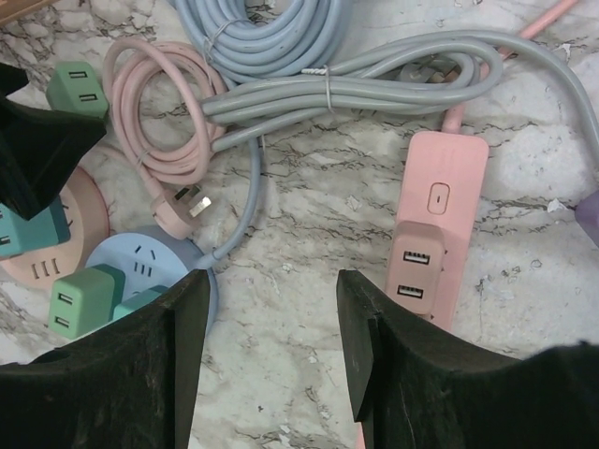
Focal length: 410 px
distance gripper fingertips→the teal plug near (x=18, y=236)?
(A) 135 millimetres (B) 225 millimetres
(B)
